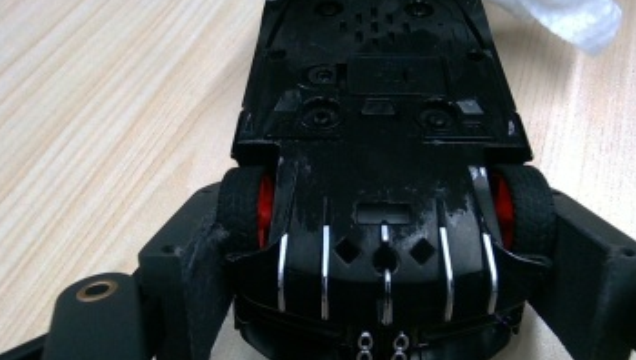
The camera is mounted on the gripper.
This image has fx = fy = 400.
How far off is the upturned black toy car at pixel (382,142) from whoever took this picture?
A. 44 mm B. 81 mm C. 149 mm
B. 81 mm
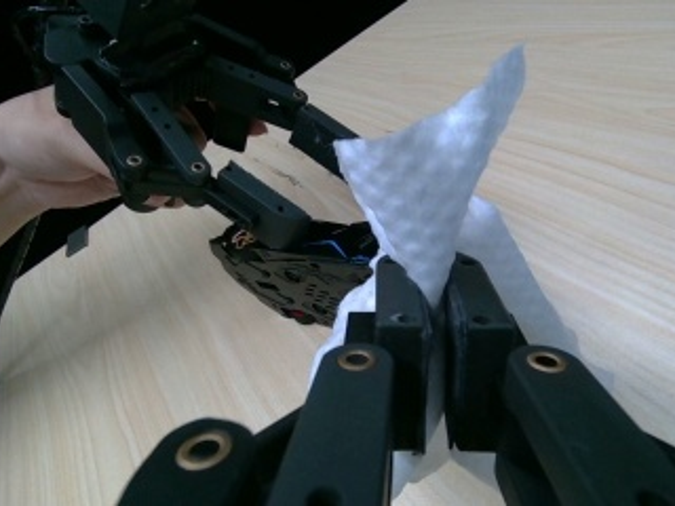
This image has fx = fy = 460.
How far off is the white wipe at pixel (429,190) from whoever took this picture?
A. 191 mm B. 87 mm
B. 87 mm
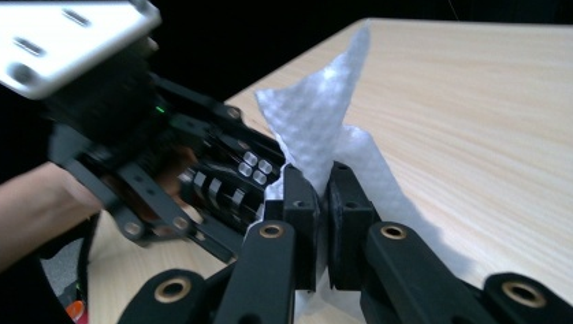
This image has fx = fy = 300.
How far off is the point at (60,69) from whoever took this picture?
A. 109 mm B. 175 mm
A. 109 mm
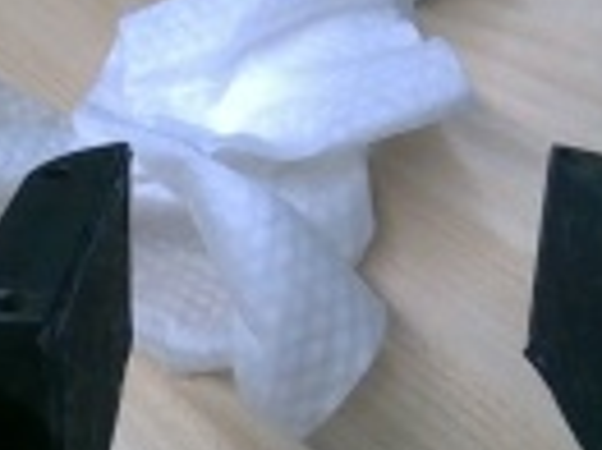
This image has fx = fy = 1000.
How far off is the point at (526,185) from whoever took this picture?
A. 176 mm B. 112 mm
A. 176 mm
